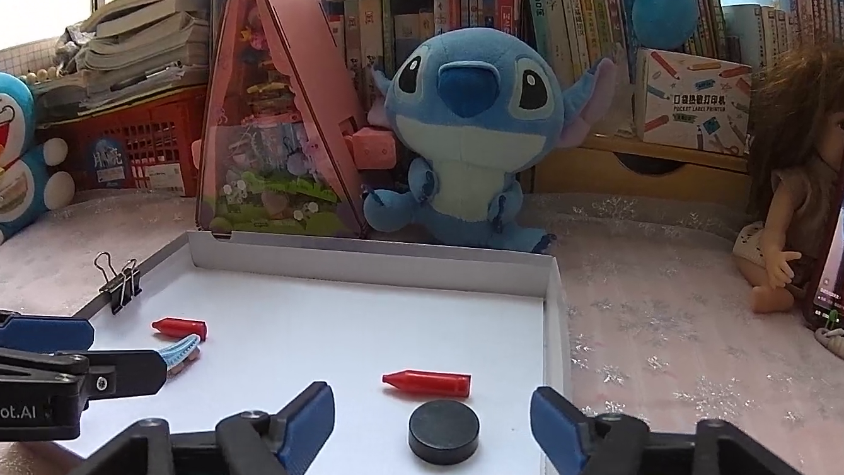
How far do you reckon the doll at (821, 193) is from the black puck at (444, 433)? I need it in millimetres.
369

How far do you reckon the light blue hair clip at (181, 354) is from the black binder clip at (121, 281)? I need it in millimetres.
90

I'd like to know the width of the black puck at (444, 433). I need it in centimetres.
3.2

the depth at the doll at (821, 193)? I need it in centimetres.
29.8

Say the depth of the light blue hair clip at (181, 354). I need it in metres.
0.247

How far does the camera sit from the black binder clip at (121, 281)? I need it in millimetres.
280

